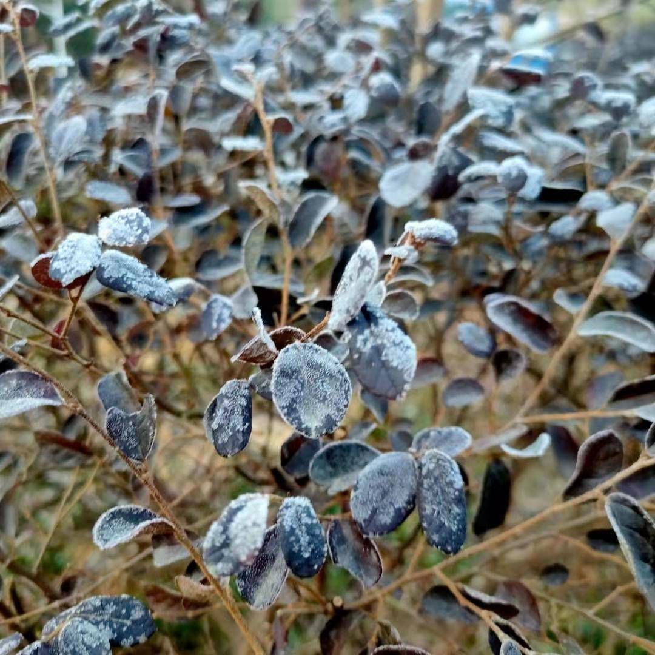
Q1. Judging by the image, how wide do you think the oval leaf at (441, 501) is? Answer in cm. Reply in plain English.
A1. The physical width of the oval leaf at (441, 501) comes out to 1.4 cm.

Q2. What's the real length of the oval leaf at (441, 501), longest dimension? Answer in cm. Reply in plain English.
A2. The physical length of the oval leaf at (441, 501) comes to roughly 3.0 cm.

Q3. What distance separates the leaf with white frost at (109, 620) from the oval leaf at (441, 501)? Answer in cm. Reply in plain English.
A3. As the crow flies, the leaf with white frost at (109, 620) to the oval leaf at (441, 501) is 10.4 cm.

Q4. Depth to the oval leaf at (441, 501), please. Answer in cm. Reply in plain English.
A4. From the lens, the oval leaf at (441, 501) is about 28.1 cm away.

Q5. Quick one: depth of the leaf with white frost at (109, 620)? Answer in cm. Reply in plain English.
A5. The leaf with white frost at (109, 620) is at a depth of 28.6 cm.

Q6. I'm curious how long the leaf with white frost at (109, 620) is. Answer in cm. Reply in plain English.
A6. A ruler laid along the leaf with white frost at (109, 620) would read about 3.2 cm.

